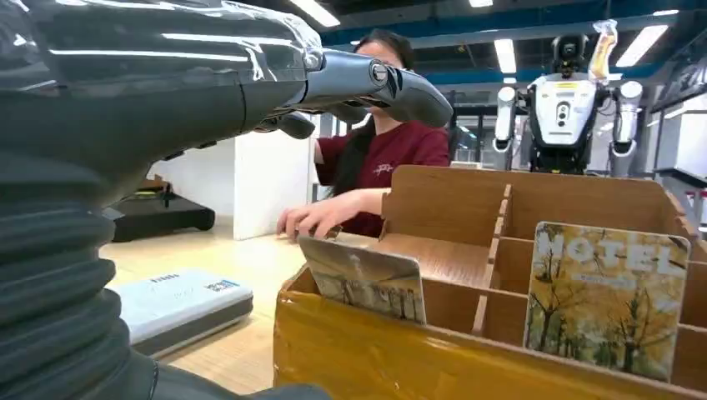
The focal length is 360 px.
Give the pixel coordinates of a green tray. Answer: No green tray in view
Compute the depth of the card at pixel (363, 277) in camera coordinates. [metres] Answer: 0.147
